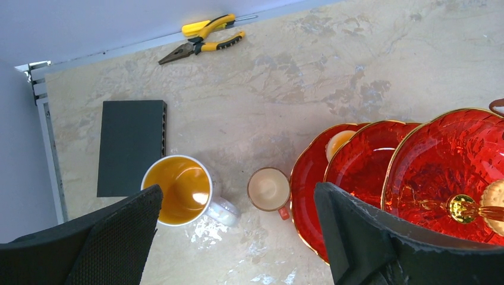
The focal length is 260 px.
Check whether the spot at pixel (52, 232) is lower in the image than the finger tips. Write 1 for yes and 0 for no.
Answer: 1.
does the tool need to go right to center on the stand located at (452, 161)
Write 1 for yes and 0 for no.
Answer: 1
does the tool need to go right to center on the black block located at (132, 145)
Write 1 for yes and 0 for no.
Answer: 0
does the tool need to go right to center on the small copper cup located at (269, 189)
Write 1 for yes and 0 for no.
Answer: 1
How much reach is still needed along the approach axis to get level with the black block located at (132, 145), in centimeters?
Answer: Approx. 19.7 centimeters.
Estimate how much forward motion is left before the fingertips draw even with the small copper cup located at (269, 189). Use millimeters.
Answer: Approx. 132 millimeters.
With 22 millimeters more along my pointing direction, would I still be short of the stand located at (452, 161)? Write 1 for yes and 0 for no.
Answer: 1
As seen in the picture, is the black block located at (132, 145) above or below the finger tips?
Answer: Above.
